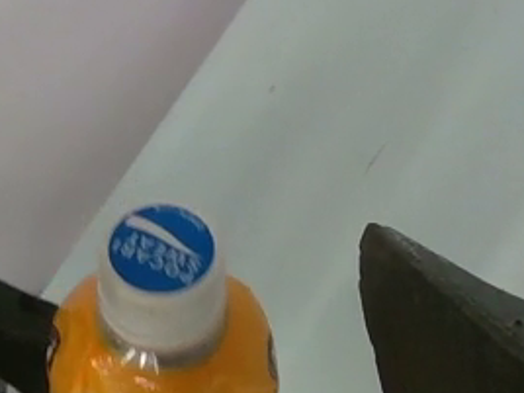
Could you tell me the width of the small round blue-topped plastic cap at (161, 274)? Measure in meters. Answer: 0.030m
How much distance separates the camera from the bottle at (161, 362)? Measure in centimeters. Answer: 19.1cm
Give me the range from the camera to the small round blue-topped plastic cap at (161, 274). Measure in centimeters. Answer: 17.6cm
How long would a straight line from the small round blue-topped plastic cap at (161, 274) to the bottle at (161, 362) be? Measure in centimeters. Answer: 2.8cm
